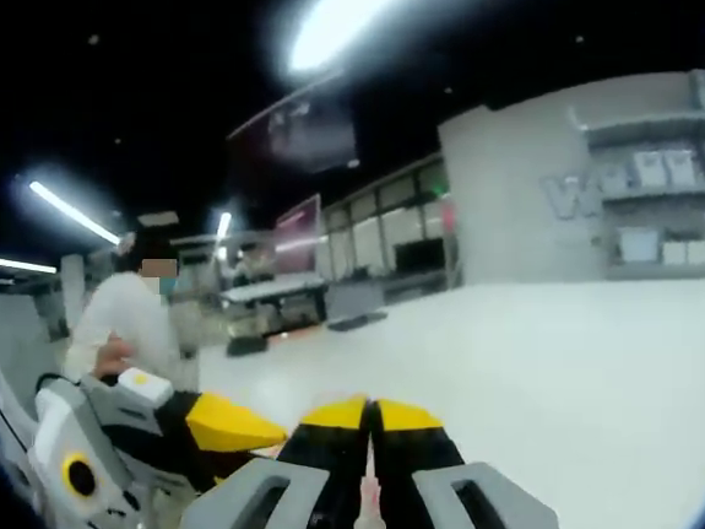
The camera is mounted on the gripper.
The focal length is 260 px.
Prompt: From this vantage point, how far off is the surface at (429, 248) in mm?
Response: ~3335 mm

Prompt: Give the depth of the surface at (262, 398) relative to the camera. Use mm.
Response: ~294 mm

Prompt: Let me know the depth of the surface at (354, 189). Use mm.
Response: ~5029 mm

